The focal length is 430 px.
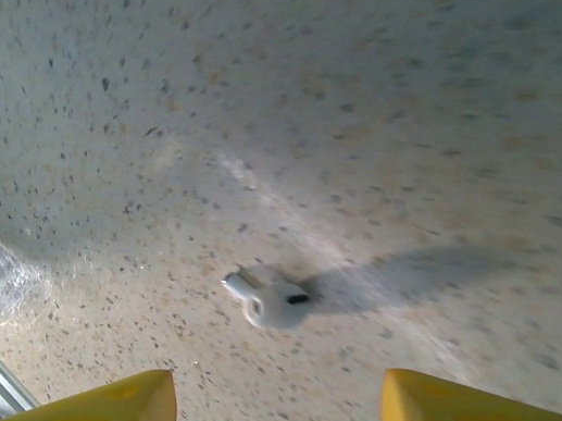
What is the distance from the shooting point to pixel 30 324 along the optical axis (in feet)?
0.723

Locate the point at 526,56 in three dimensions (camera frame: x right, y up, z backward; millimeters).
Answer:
(58, 36, -102)

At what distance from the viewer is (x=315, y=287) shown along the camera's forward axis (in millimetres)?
142

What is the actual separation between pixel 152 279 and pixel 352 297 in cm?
8.4

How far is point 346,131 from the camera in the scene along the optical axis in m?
0.124

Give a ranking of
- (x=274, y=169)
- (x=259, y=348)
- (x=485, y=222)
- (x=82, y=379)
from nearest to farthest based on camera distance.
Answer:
(x=485, y=222) → (x=274, y=169) → (x=259, y=348) → (x=82, y=379)

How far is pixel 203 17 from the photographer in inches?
5.24

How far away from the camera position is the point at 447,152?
11.5cm

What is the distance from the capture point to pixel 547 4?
98mm

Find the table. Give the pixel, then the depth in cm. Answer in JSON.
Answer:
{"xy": [411, 131], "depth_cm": 11.7}

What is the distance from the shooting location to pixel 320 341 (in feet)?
0.483

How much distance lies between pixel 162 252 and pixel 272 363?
2.39 inches

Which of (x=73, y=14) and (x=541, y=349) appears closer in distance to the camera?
(x=541, y=349)

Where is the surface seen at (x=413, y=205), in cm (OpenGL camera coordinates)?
(3.8, 0.1, -12.2)

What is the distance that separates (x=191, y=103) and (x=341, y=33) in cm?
5.4

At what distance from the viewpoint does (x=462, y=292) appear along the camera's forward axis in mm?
123

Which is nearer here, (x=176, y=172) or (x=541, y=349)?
(x=541, y=349)

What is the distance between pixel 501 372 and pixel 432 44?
0.311ft
